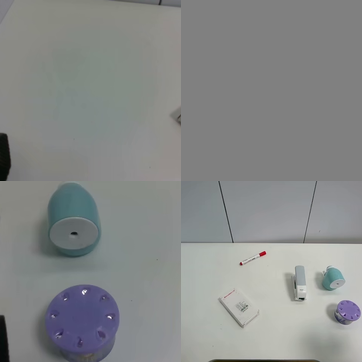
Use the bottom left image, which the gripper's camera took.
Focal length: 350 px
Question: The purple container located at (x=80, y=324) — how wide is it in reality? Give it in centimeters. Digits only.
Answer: 7.4

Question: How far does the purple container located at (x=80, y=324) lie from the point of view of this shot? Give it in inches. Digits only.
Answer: 13.7

